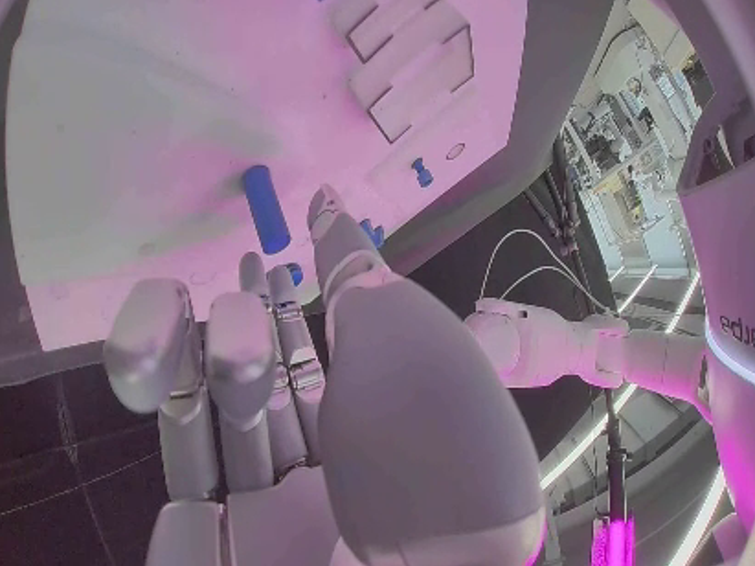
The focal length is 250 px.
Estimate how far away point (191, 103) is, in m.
0.079
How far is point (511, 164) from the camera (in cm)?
34.4
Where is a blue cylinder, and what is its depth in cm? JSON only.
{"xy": [261, 195], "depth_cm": 12.1}
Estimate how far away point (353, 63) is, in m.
0.104
